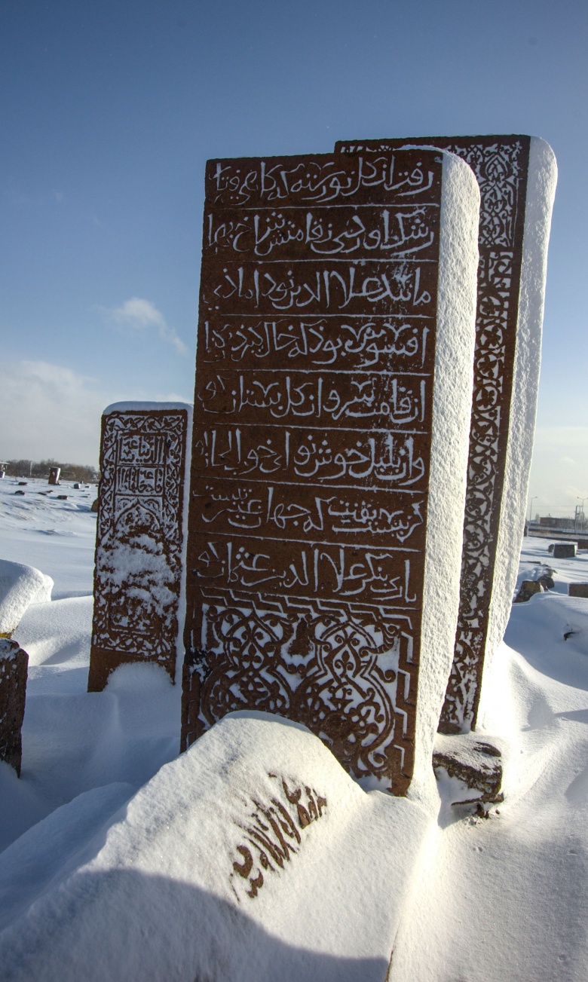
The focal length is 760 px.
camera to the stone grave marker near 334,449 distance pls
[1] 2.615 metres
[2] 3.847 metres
[1] 2.615 metres
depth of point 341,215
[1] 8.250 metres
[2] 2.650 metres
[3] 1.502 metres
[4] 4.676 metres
[2] 2.650 metres
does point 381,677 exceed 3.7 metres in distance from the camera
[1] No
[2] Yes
[1] No
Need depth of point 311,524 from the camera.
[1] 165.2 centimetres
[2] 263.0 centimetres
[2] 263.0 centimetres
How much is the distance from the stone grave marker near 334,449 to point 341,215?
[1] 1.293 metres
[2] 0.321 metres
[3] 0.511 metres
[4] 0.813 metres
[4] 0.813 metres
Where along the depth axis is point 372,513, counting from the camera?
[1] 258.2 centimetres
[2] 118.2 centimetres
[1] 258.2 centimetres
